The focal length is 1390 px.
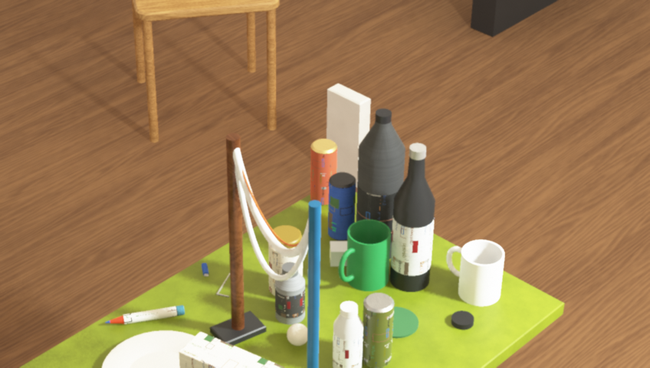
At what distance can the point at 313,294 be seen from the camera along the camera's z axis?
87.17 inches

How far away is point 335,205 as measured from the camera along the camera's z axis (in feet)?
8.917

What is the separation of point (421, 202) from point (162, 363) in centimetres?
54.4

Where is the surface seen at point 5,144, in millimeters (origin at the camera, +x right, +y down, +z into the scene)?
(-1008, -125, 4403)

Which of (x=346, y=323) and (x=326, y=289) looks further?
(x=326, y=289)

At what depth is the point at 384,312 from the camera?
93.86 inches

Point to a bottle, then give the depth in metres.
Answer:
(379,171), 2.597 metres

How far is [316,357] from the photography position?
229.2 cm

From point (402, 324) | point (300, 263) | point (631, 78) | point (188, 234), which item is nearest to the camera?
point (300, 263)

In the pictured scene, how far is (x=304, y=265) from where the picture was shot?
2.699 metres

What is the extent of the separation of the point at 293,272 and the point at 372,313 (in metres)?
0.202

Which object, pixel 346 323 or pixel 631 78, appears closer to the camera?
pixel 346 323

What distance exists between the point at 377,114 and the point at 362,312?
0.367 meters

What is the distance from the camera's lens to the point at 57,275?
12.657ft

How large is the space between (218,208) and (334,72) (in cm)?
88.8

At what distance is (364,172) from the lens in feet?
8.579

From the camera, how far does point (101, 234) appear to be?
13.186 ft

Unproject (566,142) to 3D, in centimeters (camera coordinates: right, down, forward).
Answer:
(77.4, -13.1, 446.0)
